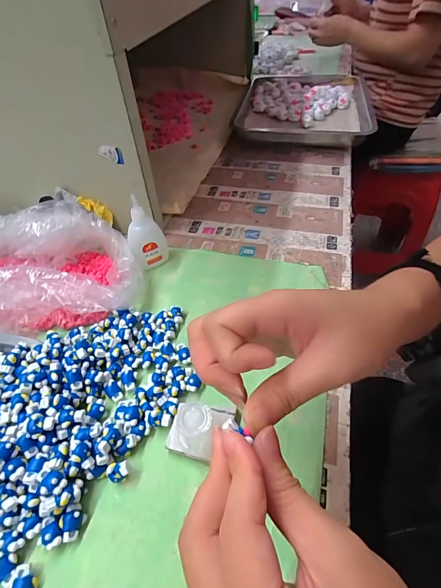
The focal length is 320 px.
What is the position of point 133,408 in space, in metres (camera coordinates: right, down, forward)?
(-0.074, 0.097, 0.272)

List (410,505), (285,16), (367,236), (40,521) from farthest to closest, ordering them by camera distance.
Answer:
(367,236) > (285,16) > (410,505) > (40,521)

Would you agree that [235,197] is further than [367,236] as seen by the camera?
No

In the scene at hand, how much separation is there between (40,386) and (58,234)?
178 mm

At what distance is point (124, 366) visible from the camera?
1.011ft

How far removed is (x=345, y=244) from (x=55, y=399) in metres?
0.363

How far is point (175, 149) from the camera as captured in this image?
1.917 feet

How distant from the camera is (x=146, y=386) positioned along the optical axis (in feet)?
0.950

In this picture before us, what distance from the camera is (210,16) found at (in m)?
0.590

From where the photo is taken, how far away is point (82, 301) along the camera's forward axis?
333 millimetres

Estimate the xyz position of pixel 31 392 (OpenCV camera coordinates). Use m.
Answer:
(-0.164, 0.085, 0.277)

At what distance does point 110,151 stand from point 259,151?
0.293 metres

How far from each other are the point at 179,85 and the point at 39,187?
0.444 meters

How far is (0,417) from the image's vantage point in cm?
26.4

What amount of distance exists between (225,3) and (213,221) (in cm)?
41.0

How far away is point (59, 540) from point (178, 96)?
0.797 m

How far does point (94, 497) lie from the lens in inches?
9.60

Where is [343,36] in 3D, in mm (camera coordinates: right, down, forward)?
(269, -564, 700)

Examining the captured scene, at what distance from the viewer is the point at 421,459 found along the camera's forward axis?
283mm

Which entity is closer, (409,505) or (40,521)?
(40,521)

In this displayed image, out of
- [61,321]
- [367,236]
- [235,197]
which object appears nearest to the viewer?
[61,321]

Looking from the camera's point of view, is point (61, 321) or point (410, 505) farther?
point (61, 321)

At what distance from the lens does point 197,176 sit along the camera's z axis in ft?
1.734
